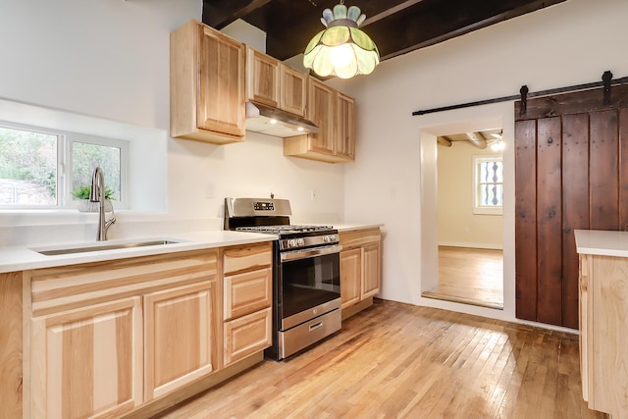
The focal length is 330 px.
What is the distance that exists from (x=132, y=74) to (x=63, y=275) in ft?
4.74

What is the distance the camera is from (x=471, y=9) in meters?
2.67

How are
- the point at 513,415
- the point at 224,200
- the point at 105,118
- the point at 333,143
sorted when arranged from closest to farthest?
the point at 513,415, the point at 105,118, the point at 224,200, the point at 333,143

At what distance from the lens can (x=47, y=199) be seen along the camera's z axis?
216 cm

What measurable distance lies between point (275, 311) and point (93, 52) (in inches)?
79.6

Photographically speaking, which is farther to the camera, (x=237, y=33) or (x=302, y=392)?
(x=237, y=33)

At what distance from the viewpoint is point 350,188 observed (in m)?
4.21

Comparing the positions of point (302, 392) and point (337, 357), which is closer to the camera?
point (302, 392)

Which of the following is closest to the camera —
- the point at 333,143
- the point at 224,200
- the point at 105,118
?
the point at 105,118

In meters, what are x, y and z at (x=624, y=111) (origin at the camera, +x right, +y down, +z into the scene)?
(2.43, -0.77, 2.61)

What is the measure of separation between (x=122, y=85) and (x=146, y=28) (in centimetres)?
46

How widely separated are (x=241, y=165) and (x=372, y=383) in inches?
78.5

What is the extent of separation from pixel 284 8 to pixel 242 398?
3070 millimetres

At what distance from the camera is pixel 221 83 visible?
234cm

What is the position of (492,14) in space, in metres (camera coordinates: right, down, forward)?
(1.38, -1.51, 2.57)

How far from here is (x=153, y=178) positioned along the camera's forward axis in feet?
7.98

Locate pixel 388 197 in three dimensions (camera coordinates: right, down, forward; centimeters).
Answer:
(87, -14, 389)

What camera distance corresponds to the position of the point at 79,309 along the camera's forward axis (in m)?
1.42

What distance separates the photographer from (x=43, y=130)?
7.01 ft

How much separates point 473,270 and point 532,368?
3.18 m

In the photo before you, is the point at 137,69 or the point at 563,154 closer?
the point at 137,69

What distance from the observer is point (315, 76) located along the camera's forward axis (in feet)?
12.1

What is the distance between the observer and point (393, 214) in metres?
3.85
